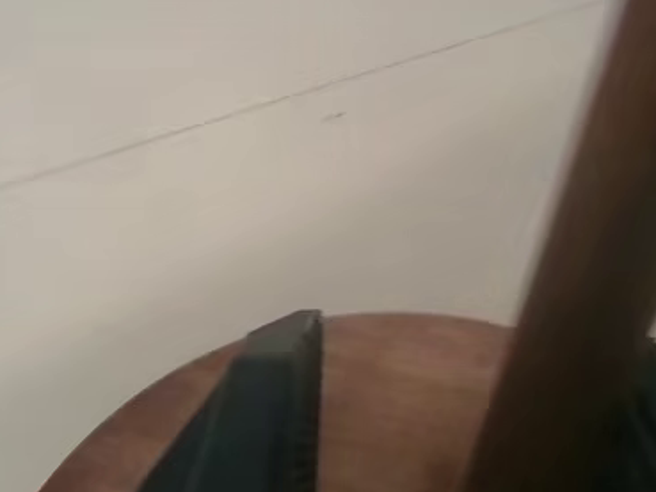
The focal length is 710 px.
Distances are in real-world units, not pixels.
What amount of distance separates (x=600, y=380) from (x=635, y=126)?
2.3 centimetres

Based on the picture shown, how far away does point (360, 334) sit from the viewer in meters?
0.147

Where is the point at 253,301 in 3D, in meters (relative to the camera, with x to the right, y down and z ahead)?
(-0.020, 0.015, 0.191)

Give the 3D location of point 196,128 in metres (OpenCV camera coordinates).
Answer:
(-0.051, -0.045, 0.278)

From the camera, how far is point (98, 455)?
0.120 metres

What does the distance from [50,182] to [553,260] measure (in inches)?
8.47

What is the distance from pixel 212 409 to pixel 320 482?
0.048 metres

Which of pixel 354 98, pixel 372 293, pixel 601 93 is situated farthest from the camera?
pixel 354 98

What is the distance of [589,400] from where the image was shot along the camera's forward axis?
0.063 meters

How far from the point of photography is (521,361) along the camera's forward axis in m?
0.064

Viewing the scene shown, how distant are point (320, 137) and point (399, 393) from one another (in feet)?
0.526

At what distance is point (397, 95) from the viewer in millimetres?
316

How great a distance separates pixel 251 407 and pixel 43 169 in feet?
0.670

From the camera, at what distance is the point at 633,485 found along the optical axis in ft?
0.214

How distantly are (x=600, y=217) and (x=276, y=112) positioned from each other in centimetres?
24.5

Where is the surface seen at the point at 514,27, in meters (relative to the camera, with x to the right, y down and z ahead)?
(0.108, -0.127, 0.403)

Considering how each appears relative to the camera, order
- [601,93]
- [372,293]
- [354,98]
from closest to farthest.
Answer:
[601,93] → [372,293] → [354,98]

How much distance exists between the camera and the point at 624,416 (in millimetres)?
67

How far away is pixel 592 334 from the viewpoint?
5.9 centimetres

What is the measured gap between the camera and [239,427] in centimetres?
6.7

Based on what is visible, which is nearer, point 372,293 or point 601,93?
point 601,93
